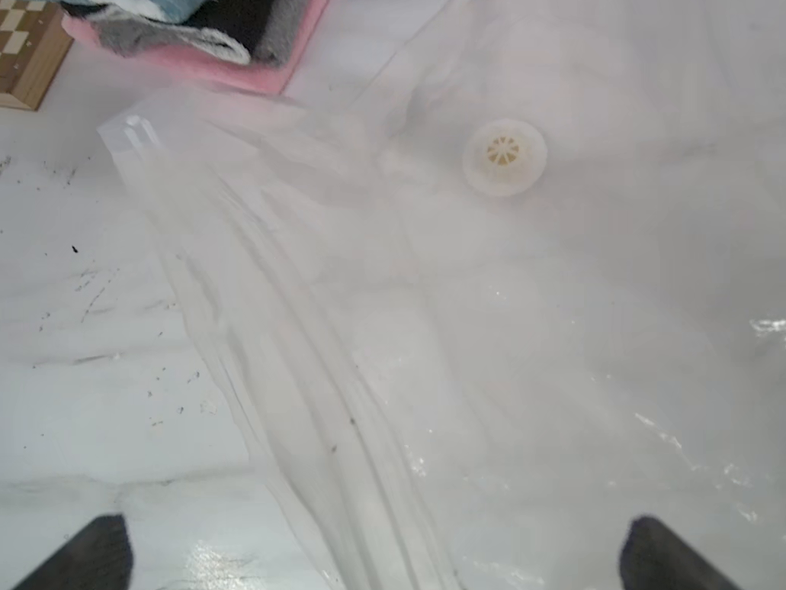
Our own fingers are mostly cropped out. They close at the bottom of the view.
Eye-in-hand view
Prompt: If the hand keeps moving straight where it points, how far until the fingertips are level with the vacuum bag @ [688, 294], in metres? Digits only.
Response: 0.182

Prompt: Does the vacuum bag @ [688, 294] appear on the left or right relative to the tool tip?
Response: right

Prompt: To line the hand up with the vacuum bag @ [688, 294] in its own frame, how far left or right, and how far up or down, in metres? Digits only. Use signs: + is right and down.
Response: [0.172, 0.054]

